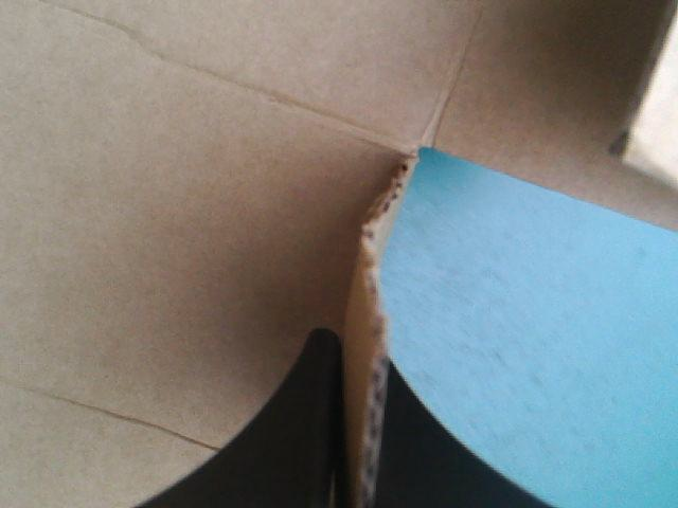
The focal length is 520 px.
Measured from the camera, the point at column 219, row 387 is 19 centimetres away.
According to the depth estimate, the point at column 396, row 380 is 10 centimetres from the camera.
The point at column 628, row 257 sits 22 centimetres from the camera.
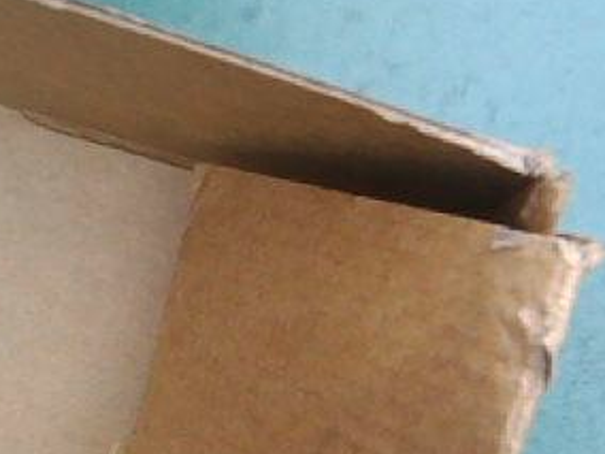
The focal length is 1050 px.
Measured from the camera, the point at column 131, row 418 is 24 centimetres away.
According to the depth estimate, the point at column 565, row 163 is 24 centimetres from the camera.
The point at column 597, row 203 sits 24 centimetres from the camera.
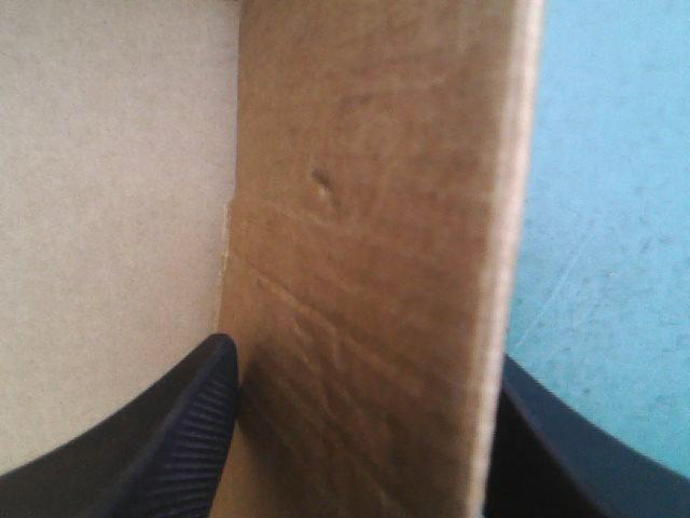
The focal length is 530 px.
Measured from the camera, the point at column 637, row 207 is 15 centimetres away.
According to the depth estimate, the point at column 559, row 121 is 15 centimetres from the camera.
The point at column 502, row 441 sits 9 centimetres from the camera.
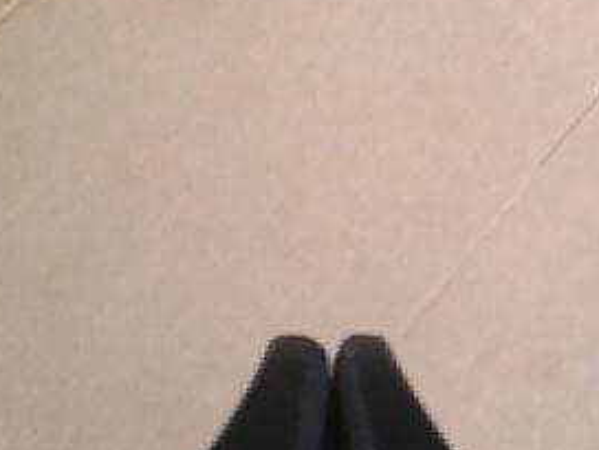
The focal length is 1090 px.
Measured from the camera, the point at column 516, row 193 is 41 centimetres away.
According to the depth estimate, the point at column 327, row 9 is 42 centimetres from the camera.
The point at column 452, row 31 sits 42 centimetres from the camera.
